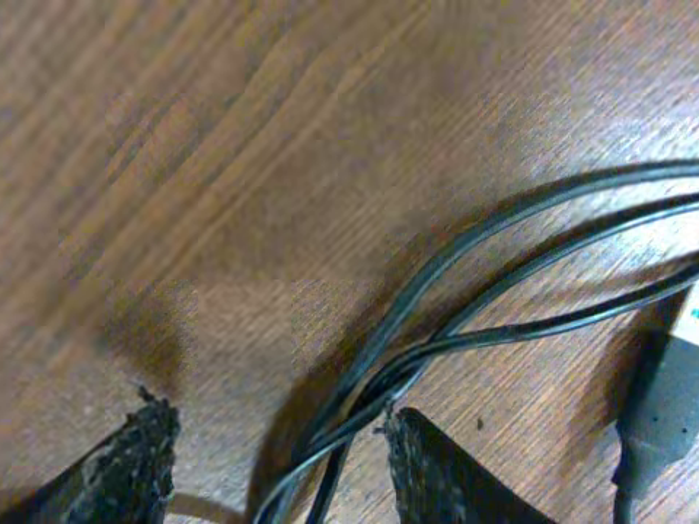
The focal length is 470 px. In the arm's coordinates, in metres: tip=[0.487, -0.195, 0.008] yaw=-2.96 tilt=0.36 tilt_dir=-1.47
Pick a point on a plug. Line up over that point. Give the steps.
Plug: pixel (683, 382)
Spot straight below the gripper: (285, 400)
Offset right in the image ≈ 0.092 m
Offset up in the image ≈ 0.005 m
Image right, in the arm's axes = (cos(yaw), sin(yaw)) = (cos(-2.96), sin(-2.96)) = (-0.984, -0.181)
Image up, in the arm's axes = (-sin(yaw), cos(yaw)) = (0.181, -0.984)
Move = offset right × image right + offset up × image up = 0.092 × (-0.984, -0.181) + 0.005 × (0.181, -0.984) = (-0.090, -0.022) m
Goal = tip + move = (0.487, -0.195) + (-0.090, -0.022) = (0.397, -0.217) m
Distance to move = √((-0.090)² + (-0.022)²) = 0.093 m
Lined up to begin with (within 0.02 m)? 0.093 ≥ 0.02, so no
